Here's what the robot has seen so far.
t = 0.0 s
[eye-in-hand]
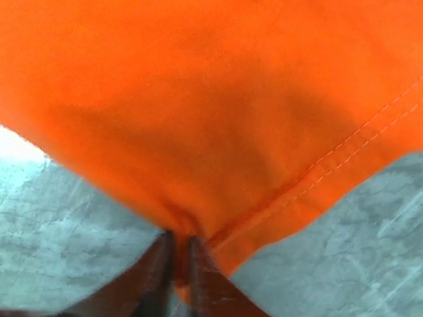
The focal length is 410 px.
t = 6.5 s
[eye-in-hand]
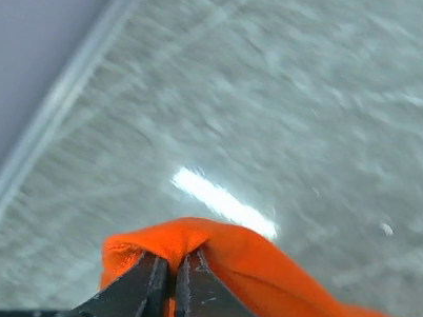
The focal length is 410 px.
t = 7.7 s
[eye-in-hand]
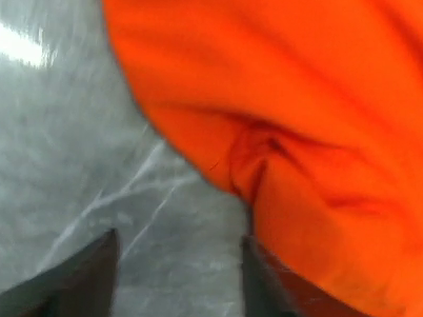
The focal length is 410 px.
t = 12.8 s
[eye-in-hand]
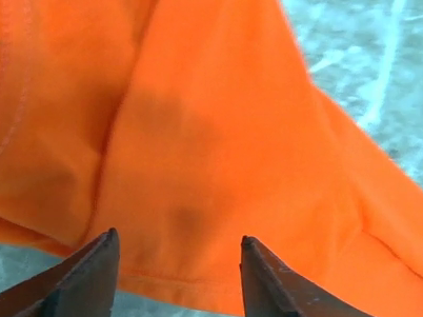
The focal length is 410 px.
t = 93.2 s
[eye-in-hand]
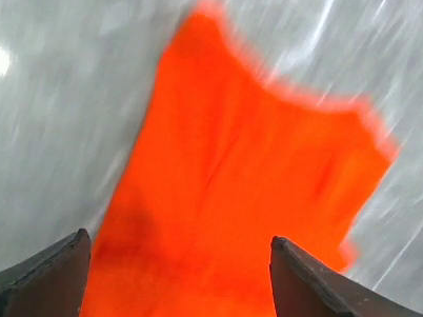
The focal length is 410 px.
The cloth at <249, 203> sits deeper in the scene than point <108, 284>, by 51 millimetres.
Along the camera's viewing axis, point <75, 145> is 268 millimetres out.
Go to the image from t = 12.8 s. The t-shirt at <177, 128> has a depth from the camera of 184 millimetres.
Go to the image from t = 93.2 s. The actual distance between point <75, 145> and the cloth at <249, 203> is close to 143 millimetres.
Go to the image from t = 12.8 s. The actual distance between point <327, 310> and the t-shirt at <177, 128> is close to 118 millimetres.
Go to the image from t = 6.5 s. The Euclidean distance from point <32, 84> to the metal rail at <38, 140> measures 61 millimetres.
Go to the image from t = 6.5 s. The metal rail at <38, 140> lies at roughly 417 millimetres from the camera.
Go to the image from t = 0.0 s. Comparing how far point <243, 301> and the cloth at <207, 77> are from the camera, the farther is the cloth at <207, 77>.
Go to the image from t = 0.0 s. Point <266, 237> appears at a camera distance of 154 millimetres.
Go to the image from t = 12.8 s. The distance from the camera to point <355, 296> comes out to 275 millimetres.
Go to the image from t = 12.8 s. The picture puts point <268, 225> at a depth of 221 millimetres.
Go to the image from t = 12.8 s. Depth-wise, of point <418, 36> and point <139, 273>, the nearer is point <139, 273>.
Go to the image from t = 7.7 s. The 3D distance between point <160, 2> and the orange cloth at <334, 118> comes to 103 millimetres.
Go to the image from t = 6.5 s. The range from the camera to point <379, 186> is 376 millimetres.
